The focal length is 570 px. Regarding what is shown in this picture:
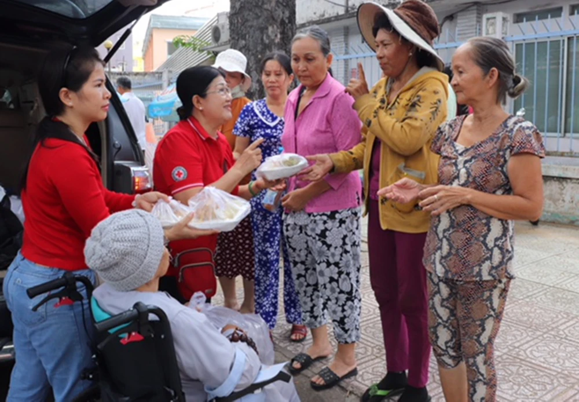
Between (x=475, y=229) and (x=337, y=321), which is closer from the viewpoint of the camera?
(x=475, y=229)

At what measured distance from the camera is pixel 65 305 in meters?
2.20

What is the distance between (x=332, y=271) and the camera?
3.17 meters

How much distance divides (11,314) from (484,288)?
2081 millimetres

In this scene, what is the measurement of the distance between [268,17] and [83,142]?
343 centimetres

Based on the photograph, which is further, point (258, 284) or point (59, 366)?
point (258, 284)

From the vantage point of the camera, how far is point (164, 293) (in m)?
2.16

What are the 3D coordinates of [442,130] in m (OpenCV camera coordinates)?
(0.67, -0.31, 2.50)

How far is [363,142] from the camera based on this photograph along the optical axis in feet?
10.2

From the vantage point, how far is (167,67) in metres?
25.5

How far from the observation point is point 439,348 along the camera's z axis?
2480 millimetres

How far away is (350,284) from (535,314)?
1767mm

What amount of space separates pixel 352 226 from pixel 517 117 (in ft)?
3.91

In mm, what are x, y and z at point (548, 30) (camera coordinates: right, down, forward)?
(3282, -2165, 7293)

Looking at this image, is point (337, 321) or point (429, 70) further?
point (337, 321)

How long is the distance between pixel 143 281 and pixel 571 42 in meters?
6.86

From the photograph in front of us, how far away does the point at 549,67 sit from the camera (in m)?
7.51

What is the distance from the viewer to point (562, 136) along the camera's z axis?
7.40 m

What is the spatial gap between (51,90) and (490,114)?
1.74 meters

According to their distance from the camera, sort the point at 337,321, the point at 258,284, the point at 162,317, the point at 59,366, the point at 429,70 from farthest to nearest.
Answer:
1. the point at 258,284
2. the point at 337,321
3. the point at 429,70
4. the point at 59,366
5. the point at 162,317

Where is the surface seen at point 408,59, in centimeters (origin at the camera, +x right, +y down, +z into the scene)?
(56, -66, 270)

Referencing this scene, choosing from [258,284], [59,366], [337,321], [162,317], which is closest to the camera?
[162,317]

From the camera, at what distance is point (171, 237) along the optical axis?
245 centimetres
